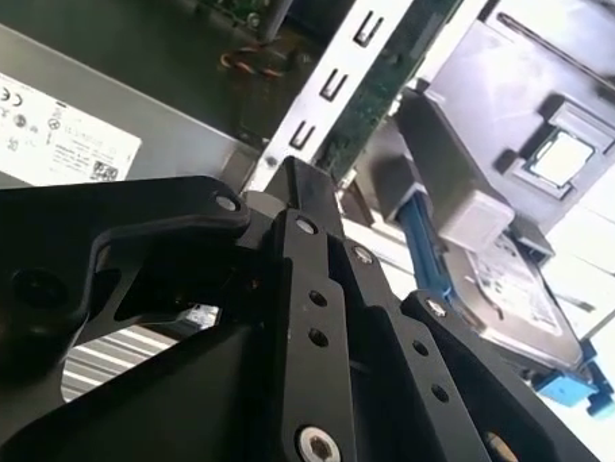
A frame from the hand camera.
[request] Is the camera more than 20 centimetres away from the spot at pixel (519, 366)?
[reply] yes
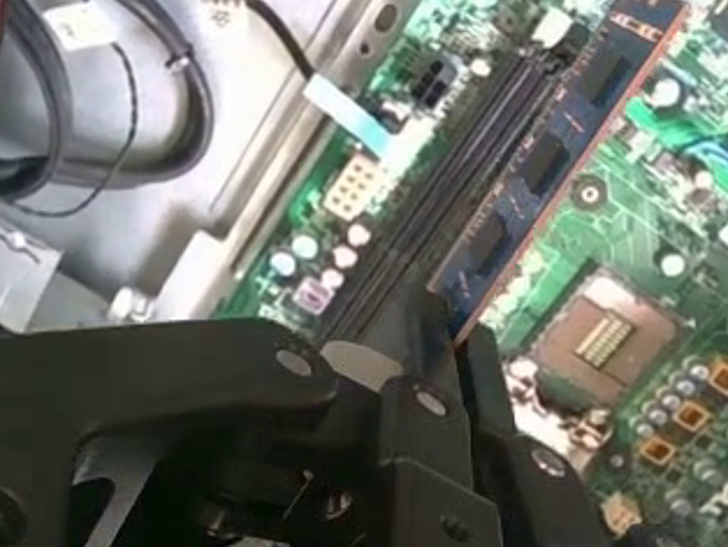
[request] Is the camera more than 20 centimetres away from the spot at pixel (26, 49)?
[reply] yes
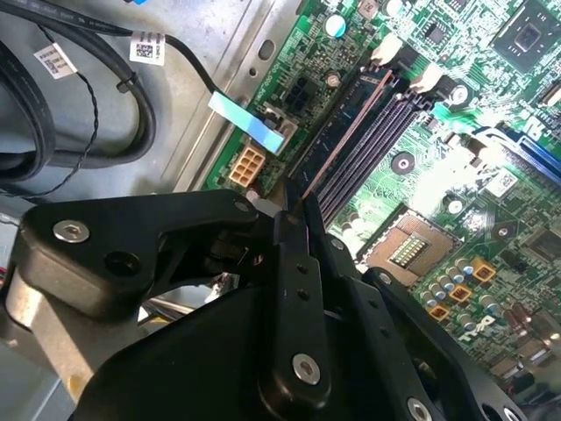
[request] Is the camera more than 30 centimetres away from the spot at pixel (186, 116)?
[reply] no
